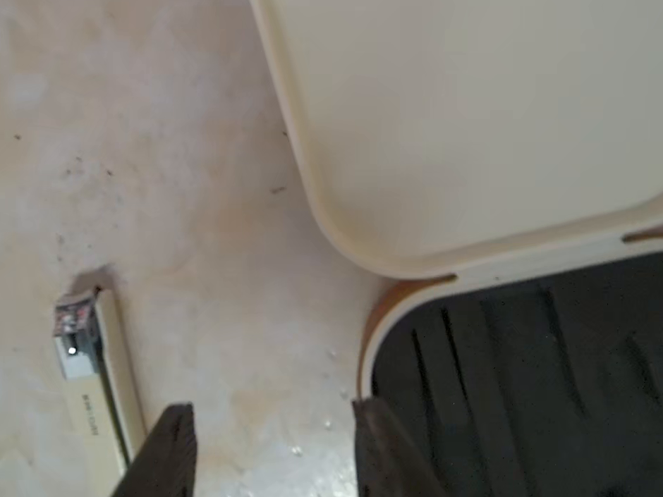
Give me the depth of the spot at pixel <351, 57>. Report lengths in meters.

The spot at pixel <351, 57> sits about 0.151 m away.

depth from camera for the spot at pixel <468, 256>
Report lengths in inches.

That's 6.1 in.

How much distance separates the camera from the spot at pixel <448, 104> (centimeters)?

Somewhere near 15.0 cm.

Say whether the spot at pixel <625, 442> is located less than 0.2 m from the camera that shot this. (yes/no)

yes

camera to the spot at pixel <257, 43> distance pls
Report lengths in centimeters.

Somewhere near 15.4 cm.

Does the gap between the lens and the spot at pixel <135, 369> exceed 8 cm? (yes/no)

yes

